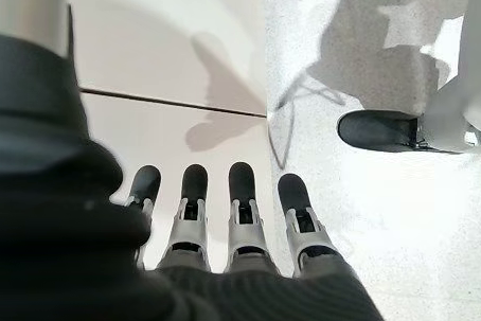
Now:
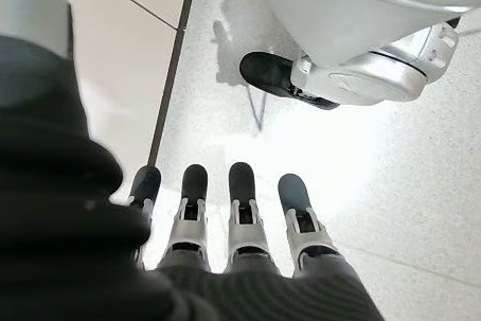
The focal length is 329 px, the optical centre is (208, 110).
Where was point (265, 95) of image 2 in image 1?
[380, 155]
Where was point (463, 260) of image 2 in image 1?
out of view
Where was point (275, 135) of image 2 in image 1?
[410, 196]
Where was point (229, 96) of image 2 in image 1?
[339, 166]
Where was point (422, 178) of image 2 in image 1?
out of view
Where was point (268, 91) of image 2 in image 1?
[383, 150]
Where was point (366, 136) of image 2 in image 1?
out of view
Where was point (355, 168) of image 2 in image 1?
out of view
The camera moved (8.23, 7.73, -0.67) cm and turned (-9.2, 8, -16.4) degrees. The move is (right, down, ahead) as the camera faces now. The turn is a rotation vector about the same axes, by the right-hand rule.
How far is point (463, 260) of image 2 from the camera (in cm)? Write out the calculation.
Match in image 1: out of view, so can't triangulate
Estimated depth ≈ 57.3 cm
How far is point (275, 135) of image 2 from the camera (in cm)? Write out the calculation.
Match in image 1: (410, 196)
Lens distortion: too large to triangulate
Estimated depth ≈ 61.5 cm
